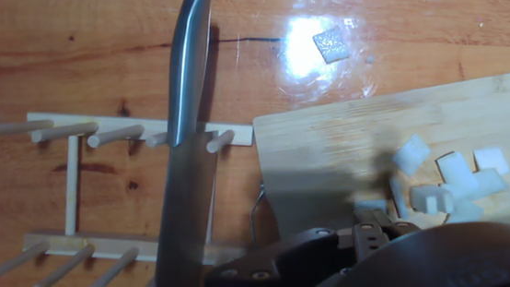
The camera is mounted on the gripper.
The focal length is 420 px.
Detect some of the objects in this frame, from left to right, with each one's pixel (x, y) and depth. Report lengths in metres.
- white food piece: [330, 44], 0.412 m
- white food piece: [396, 189], 0.395 m
- white food piece: [415, 151], 0.400 m
- white food piece: [428, 199], 0.366 m
- white food piece: [453, 167], 0.394 m
- white food piece: [464, 210], 0.392 m
- white food piece: [491, 182], 0.389 m

